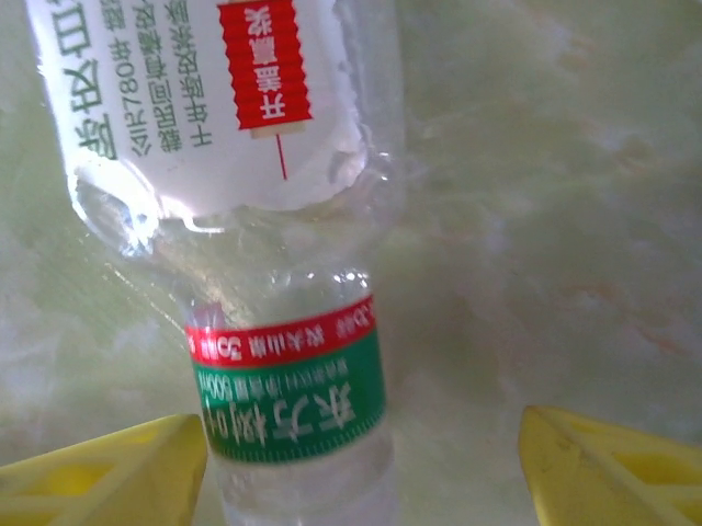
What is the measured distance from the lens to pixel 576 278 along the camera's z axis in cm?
12.0

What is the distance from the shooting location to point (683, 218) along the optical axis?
0.115 meters

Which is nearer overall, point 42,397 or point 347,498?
point 347,498

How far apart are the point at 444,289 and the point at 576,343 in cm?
4.1

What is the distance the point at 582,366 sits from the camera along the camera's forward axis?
0.404 ft

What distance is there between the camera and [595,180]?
116 mm

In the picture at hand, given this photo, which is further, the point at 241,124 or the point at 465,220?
the point at 465,220

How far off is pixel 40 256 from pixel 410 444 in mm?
129

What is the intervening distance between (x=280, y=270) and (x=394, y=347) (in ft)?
0.207

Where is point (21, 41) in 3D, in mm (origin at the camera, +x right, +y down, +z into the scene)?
(-96, -64, 123)

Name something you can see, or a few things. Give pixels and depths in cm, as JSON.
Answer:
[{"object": "green-labelled bottle", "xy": [291, 406], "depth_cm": 7.8}]

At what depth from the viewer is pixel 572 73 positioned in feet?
0.368

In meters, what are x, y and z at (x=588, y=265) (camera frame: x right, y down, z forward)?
(0.066, 0.001, 0.119)

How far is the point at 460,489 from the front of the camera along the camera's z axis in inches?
5.17

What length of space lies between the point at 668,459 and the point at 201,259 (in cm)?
8.3

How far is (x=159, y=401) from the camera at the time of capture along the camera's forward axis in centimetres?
13.5

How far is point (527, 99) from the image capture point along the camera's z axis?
0.374ft
